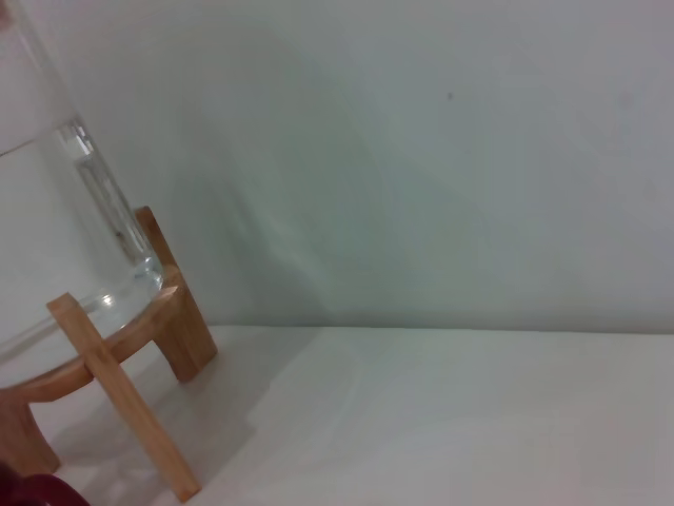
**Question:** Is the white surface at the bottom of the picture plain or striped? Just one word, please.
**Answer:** Plain

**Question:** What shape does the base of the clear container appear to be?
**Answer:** The base of the clear container looks round.

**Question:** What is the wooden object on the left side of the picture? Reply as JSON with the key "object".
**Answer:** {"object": "stand"}

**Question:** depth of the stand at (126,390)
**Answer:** I'd say 368 mm.

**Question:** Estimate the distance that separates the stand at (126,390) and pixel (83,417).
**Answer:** My estimate is 219 mm.

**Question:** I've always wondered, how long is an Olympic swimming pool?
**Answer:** An Olympic swimming pool is 50 metres long.

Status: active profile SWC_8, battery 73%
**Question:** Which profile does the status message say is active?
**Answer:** The active profile is SWC_8.

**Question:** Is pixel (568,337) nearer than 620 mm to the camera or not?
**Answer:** Yes

